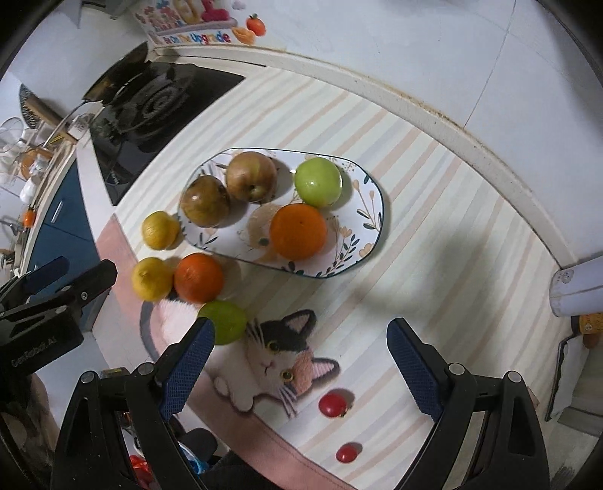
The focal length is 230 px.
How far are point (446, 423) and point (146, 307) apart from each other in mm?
389

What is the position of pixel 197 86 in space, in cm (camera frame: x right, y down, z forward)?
(-25.3, -41.9, 42.2)

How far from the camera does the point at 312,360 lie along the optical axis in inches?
10.04

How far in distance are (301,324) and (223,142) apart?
1.055 ft

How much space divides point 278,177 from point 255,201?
53mm

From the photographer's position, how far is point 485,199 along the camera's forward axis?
26.2 centimetres

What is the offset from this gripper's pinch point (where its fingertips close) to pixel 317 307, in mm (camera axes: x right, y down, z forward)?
(20, 24, 140)

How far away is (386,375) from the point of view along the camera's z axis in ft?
0.777

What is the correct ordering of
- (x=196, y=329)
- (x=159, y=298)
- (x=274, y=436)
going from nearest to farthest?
(x=196, y=329) → (x=274, y=436) → (x=159, y=298)

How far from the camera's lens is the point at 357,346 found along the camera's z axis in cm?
25.2

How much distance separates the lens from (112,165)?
1.353 feet

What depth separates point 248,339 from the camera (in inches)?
10.73

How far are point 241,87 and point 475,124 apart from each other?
0.449 metres

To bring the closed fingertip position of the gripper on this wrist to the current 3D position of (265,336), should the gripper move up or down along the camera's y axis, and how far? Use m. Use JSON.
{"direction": "down", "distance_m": 0.061}

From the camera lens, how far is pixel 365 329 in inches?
10.02

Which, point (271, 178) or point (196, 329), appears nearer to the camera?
point (196, 329)

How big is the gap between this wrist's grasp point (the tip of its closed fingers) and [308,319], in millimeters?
144

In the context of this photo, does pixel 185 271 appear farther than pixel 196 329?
Yes

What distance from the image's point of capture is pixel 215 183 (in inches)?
10.19

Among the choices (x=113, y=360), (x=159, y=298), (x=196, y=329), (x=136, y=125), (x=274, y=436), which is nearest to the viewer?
(x=196, y=329)

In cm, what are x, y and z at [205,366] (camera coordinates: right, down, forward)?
(-12.7, 14.8, 27.1)

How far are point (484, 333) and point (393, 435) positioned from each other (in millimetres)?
178

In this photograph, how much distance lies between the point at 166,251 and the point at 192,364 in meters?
0.292

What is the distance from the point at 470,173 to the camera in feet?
0.901

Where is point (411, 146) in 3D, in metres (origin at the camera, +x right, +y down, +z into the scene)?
(0.172, -0.169, 0.300)

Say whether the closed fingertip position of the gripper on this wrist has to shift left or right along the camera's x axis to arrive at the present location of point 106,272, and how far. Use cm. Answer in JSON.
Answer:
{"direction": "left", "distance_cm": 13.2}
